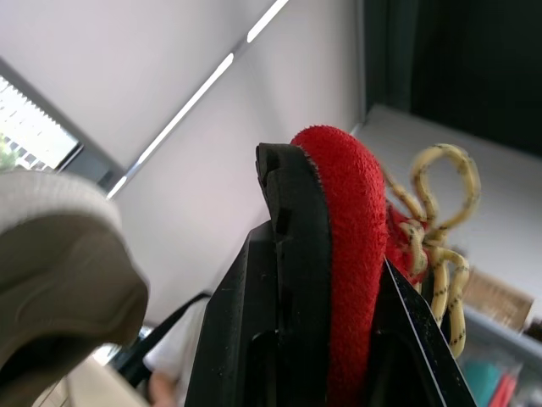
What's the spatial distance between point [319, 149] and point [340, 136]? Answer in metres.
0.006
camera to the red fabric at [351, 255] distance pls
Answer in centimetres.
6.0
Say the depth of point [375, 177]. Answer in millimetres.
65
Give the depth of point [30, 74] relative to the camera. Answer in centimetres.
81.5
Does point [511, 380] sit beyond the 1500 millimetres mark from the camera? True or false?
false
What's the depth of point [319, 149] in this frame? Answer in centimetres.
7.2
